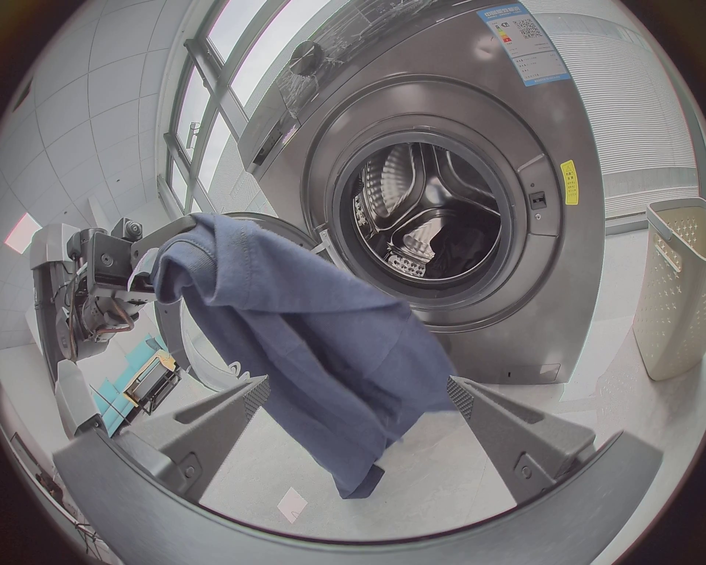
Along the camera's viewing axis, the spot at pixel column 502, row 146 is 16.2 centimeters out.
Along the camera's viewing axis, the spot at pixel column 200, row 141 is 142.3 centimeters out.
Along the camera's viewing axis, the spot at pixel column 225, row 250 is 10.9 centimeters out.
Along the camera's viewing axis, the spot at pixel column 364, row 259 is 43.0 centimeters out.
